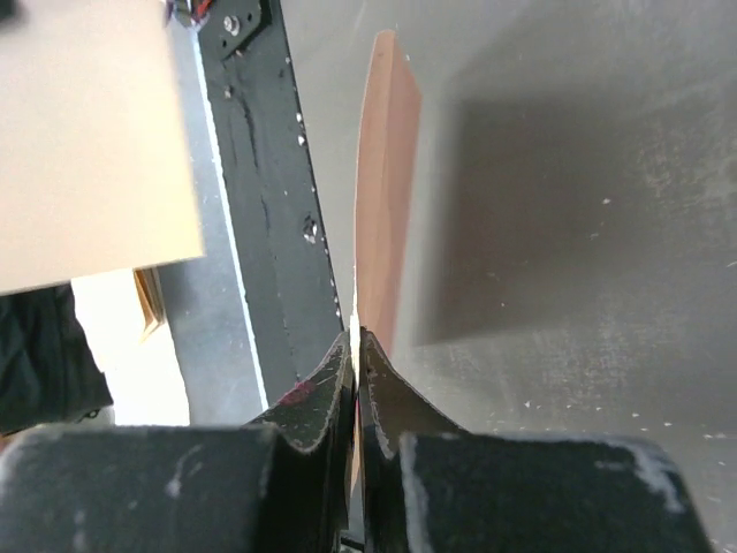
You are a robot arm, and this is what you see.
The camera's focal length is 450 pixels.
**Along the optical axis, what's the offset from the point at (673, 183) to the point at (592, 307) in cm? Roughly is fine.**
3

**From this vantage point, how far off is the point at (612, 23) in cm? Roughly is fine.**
19

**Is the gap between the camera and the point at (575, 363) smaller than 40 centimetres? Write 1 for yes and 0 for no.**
1

